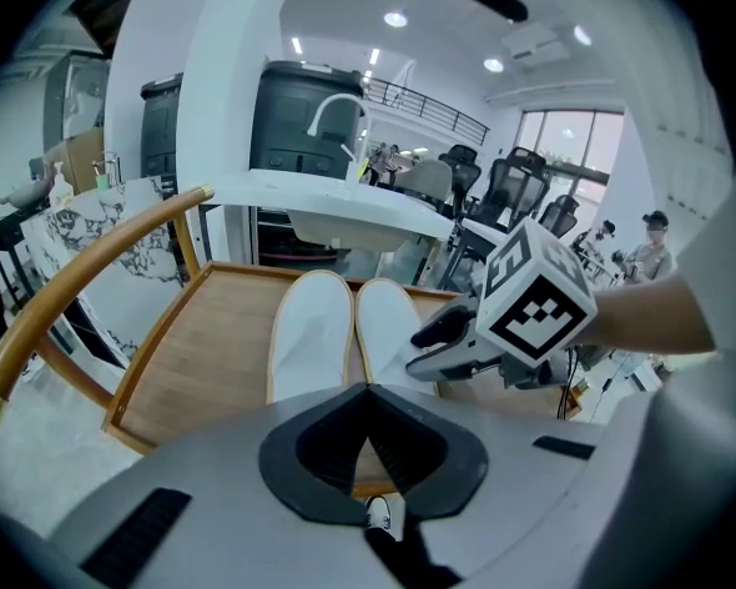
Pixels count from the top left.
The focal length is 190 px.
Estimate the camera's range to the white counter at (332, 202).
=> 38.7 cm
Depth to pixel (208, 160), please.
=> 42.9 cm
For my depth test, please say which of pixel (301, 248) and pixel (473, 266) is the farther object.
=> pixel (473, 266)
